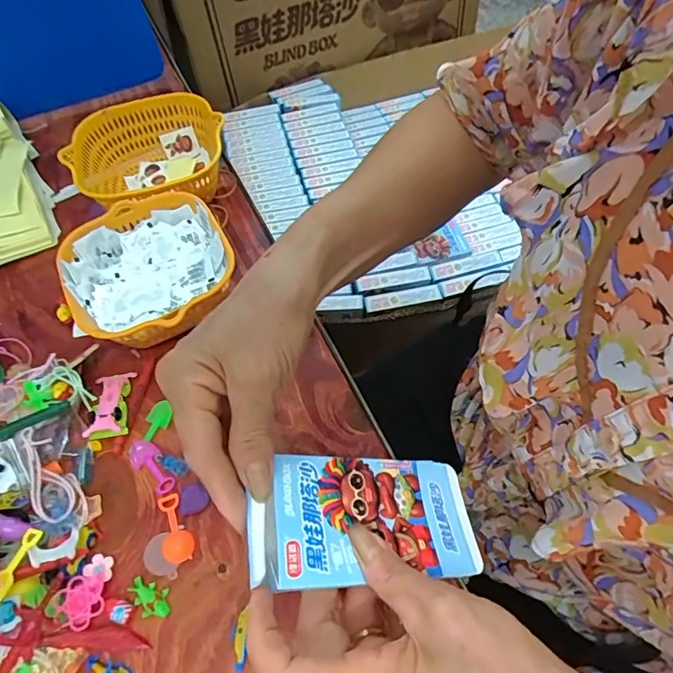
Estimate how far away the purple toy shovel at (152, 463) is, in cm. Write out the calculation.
Edge pixels: (133, 443), (174, 490)
Actual size ≈ 4.8 cm
Apparent size = sqrt((174 - 133)^2 + (490 - 443)^2) = 62 px
Focal length ≈ 480 px
Distance = focal length * actual size / apparent size = 480 * 4.8 / 62 = 37.2 cm
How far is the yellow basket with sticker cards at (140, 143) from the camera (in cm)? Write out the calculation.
Edge pixels: (57, 154), (222, 145)
Actual size ≈ 17.5 cm
Apparent size = sqrt((222 - 57)^2 + (154 - 145)^2) = 165 px
Distance = focal length * actual size / apparent size = 480 * 17.5 / 165 = 50.9 cm
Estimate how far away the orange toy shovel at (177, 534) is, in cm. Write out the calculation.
Edge pixels: (164, 495), (183, 563)
Actual size ≈ 5.2 cm
Apparent size = sqrt((183 - 164)^2 + (563 - 495)^2) = 71 px
Distance = focal length * actual size / apparent size = 480 * 5.2 / 71 = 35.2 cm
